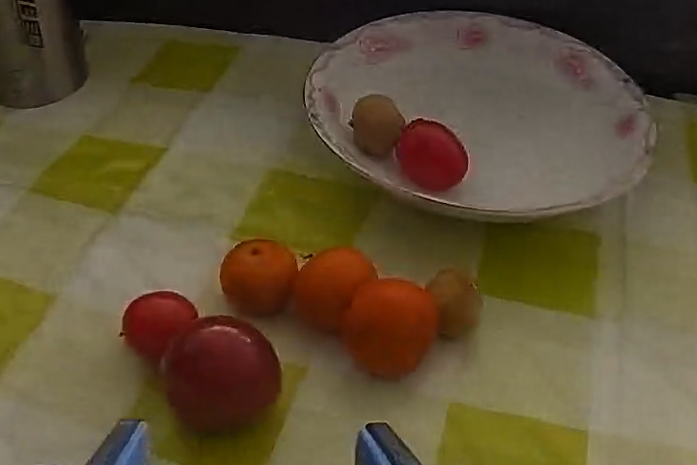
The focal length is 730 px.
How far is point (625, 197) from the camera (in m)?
0.333
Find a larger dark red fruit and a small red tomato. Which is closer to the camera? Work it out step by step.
Larger dark red fruit: pixel (221, 373), depth ~ 24.1 cm
Small red tomato: pixel (158, 324), depth ~ 27.0 cm
Comparison: 24.1 < 27.0
Answer: larger dark red fruit
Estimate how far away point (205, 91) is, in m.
0.423
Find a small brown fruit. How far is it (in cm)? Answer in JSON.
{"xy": [377, 125], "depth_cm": 34.3}
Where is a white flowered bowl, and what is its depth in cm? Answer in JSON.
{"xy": [585, 140], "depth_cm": 34.8}
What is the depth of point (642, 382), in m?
0.256
